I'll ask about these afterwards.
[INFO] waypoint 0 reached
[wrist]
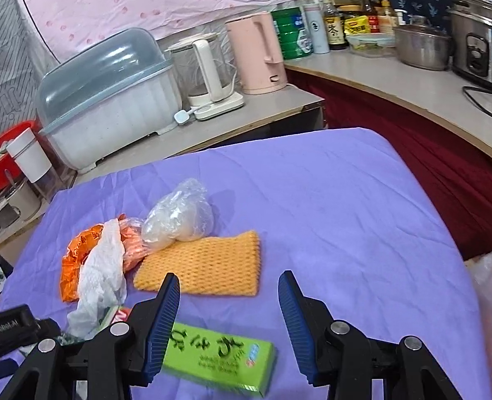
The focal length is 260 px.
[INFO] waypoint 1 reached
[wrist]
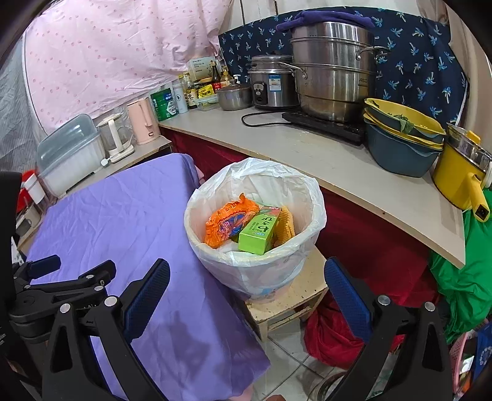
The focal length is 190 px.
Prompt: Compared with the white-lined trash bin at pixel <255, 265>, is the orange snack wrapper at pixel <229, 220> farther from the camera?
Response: Yes

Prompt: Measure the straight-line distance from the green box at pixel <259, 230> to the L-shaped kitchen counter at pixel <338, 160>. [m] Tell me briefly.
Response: Estimated: 0.279m.

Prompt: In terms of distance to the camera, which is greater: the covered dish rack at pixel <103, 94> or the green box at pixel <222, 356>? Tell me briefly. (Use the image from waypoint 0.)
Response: Looks like the covered dish rack.

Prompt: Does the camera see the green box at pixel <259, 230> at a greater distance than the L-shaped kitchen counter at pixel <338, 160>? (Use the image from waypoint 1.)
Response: No

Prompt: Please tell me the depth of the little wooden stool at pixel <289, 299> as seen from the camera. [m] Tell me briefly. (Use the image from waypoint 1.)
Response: Roughly 0.448m.

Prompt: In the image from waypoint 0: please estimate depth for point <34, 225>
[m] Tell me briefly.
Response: Around 0.521m.

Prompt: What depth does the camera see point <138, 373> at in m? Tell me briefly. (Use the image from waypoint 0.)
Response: Its depth is about 0.057m.

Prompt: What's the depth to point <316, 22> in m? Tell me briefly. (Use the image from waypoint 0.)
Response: The depth is 0.702m.

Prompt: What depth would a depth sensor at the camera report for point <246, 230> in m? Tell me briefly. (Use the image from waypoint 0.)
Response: 0.285m.

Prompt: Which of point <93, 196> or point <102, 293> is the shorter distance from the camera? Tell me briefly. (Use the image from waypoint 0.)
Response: Point <102, 293>, by the look of it.

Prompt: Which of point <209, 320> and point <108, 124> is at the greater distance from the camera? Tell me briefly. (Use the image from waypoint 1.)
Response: Point <108, 124> is the farther one.

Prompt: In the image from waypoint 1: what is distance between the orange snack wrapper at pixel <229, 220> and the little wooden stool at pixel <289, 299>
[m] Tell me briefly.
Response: My estimate is 0.262m.

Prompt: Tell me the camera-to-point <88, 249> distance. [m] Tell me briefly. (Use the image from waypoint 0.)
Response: Approximately 0.275m.

